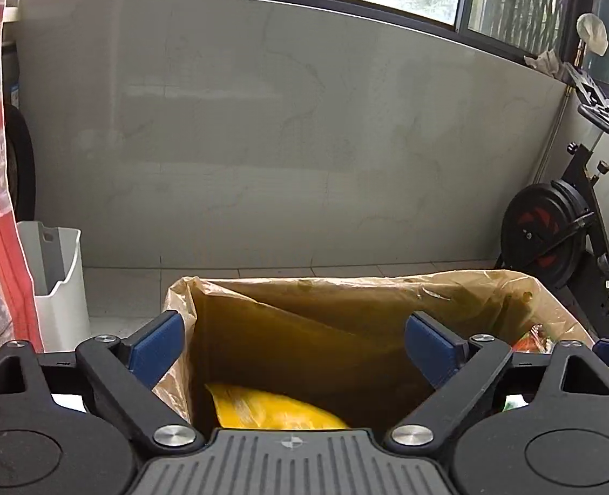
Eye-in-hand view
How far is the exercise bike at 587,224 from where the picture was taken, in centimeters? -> 127.0
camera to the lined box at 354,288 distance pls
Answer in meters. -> 0.302
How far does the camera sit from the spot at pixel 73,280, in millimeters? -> 854
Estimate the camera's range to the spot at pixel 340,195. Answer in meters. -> 1.520
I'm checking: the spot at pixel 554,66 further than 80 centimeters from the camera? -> yes
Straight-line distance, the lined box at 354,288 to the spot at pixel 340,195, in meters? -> 1.243
